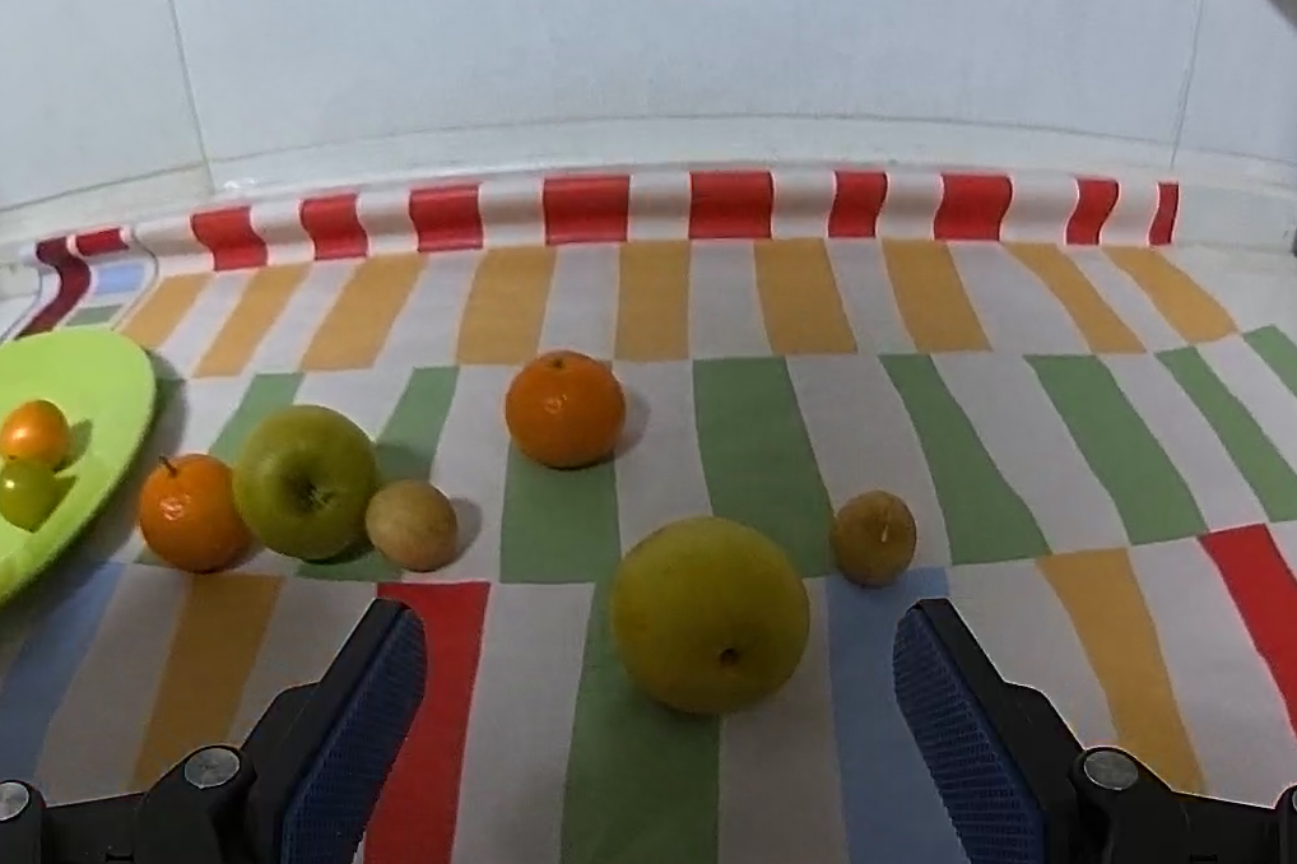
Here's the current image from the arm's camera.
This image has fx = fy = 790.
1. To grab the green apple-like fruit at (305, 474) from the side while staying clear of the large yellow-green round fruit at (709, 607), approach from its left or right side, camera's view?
left
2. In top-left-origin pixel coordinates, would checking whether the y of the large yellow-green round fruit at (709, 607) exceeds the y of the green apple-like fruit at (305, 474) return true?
yes
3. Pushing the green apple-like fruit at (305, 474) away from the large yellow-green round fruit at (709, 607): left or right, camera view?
left
